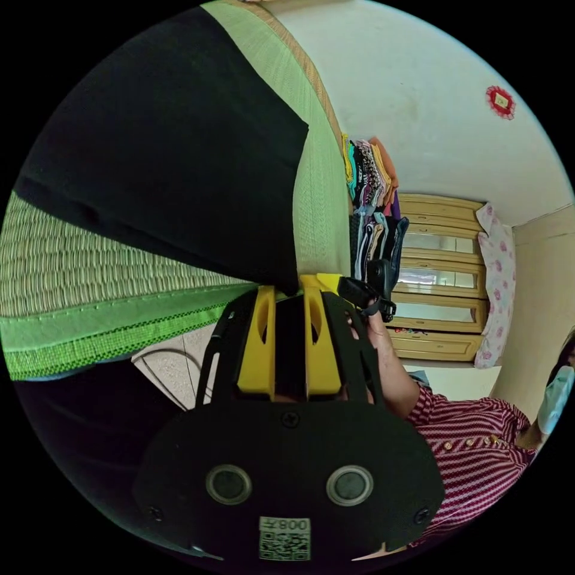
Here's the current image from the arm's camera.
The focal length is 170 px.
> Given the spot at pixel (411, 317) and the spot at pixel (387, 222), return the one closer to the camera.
The spot at pixel (387, 222) is closer to the camera.
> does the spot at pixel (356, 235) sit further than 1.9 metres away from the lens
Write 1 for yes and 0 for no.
0
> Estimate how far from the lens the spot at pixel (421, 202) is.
Roughly 1.27 metres.
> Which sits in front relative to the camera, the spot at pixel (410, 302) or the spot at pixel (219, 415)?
The spot at pixel (219, 415) is closer.
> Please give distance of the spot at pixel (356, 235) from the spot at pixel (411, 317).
Roughly 1.26 metres.
